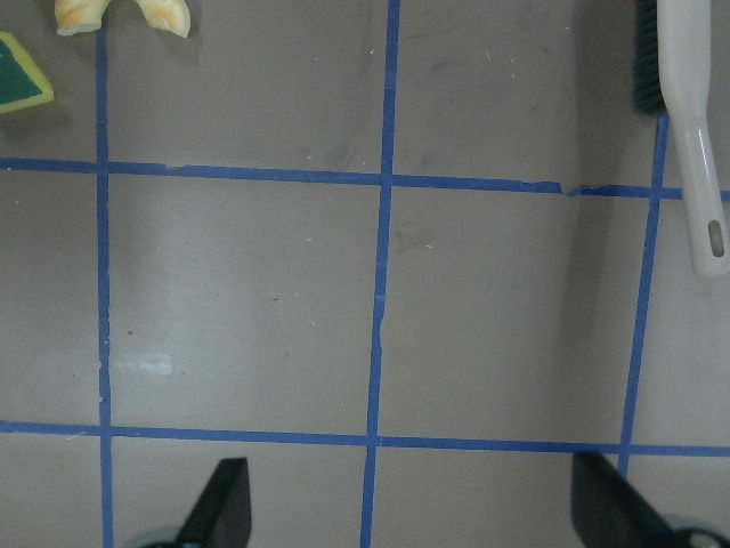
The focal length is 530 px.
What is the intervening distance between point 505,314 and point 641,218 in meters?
0.146

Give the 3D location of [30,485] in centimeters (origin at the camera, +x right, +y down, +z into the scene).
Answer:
(-31.7, 19.9, 49.6)

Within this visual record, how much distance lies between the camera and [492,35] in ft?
1.470

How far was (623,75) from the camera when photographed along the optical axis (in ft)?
1.489

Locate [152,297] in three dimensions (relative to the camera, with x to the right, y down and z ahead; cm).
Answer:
(-19.2, 2.1, 47.3)

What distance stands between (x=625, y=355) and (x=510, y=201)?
17.9cm

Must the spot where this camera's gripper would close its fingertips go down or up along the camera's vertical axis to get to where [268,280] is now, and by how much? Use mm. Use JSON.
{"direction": "up", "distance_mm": 52}

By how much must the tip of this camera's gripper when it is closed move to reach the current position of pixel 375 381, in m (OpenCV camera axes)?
(-0.004, 0.041, 0.326)

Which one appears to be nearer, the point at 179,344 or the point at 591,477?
the point at 591,477

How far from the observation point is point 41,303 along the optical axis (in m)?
0.472

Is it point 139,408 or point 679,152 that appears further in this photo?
point 139,408

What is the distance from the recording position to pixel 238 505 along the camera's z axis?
134 millimetres

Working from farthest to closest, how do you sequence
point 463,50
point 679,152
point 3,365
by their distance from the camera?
point 3,365
point 463,50
point 679,152

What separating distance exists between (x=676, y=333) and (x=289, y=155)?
0.385 meters

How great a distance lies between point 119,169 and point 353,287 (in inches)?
8.92

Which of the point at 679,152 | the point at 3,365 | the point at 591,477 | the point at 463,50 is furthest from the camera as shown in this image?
the point at 3,365

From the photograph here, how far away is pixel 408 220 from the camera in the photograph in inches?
18.41

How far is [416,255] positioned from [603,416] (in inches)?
9.15

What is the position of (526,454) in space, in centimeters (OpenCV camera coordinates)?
(14.9, 17.0, 49.8)

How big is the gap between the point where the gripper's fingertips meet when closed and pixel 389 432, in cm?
34.5

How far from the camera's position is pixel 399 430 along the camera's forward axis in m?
0.493

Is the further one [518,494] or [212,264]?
[518,494]

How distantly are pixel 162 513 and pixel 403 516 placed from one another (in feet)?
0.749

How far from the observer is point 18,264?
467mm

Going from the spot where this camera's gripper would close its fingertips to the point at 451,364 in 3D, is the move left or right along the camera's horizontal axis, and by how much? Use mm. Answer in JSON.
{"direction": "right", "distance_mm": 65}

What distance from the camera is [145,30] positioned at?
44.4cm

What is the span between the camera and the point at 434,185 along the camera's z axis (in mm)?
464
